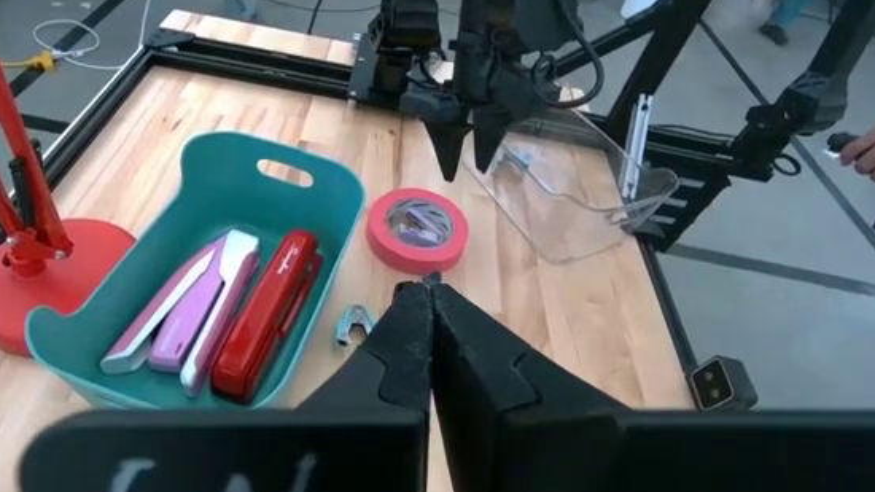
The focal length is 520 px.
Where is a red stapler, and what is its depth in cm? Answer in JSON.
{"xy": [269, 312], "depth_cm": 45.1}
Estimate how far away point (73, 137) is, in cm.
62.1
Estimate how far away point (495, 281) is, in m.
0.597
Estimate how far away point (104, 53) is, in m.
2.274
